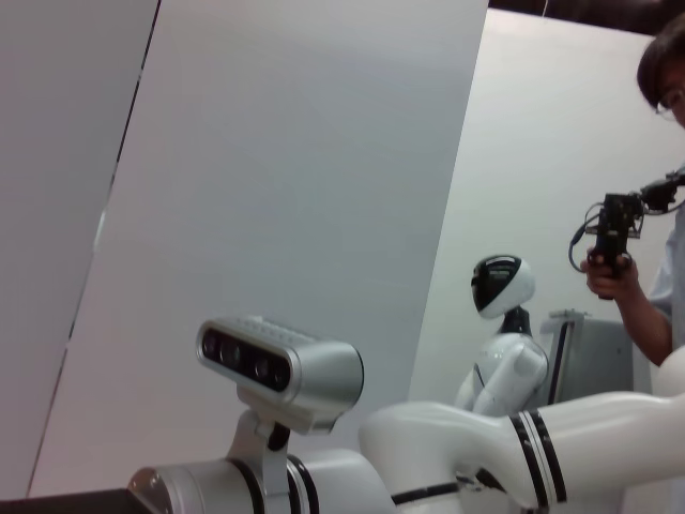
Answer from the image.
**Question:** Determine whether the spot at (581, 104) is located at a distance greater than 1.8 m from the camera. Yes or no?
**Answer:** Yes

**Question:** Tell me if the spot at (539, 391) is nearer to the camera than 0.9 m. Yes or no?
**Answer:** No

**Question:** What is the Euclidean distance between the spot at (619, 181) and the spot at (539, 391)? No need to be exact.
**Answer:** Approximately 1.4 m

**Question:** What's the z-distance of the spot at (500, 388) from the camera? No need to be exact.
**Answer:** Approximately 1.8 m

**Question:** How far off is the spot at (619, 181) from whoever took this picture? No need to be exact.
**Answer:** Approximately 2.9 m

